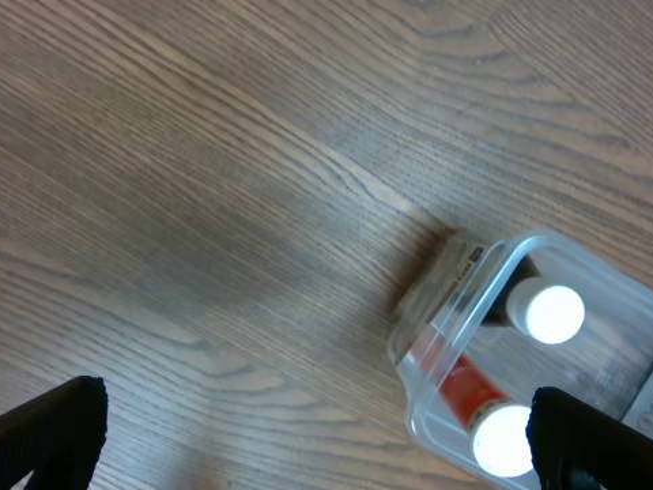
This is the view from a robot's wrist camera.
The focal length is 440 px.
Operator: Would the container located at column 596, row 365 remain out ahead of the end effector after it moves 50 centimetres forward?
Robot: no
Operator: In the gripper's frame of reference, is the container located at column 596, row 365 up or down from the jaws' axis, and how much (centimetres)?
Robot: The up/down offset of the container located at column 596, row 365 from the tool axis, in the tool frame, is 16.8 centimetres down.
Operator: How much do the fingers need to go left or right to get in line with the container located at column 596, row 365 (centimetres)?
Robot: For the container located at column 596, row 365: 22.5 centimetres to the right.
